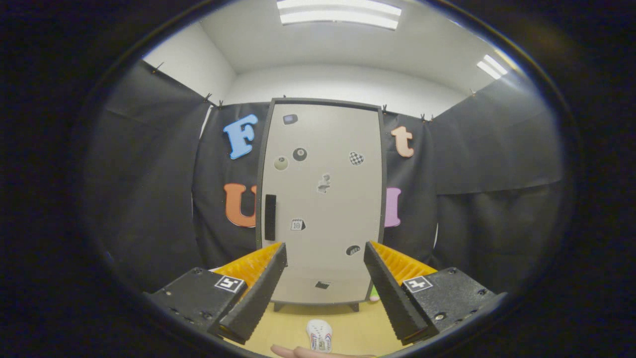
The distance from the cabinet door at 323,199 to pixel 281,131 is 0.287 m.
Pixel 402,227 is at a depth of 1.019 m.
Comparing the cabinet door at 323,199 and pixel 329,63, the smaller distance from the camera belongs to the cabinet door at 323,199.
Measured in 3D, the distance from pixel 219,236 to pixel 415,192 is 1.431 m.
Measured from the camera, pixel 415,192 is 1.045 m away.
